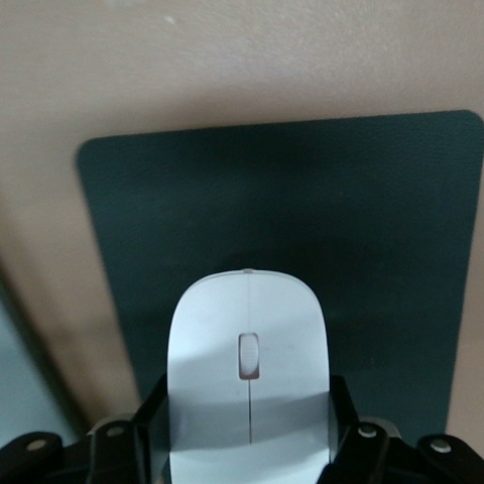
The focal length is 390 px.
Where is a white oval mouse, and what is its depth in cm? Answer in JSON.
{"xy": [249, 363], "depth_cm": 13.7}
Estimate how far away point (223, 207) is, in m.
0.161
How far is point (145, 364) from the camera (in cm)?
19.1
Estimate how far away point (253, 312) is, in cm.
13.9
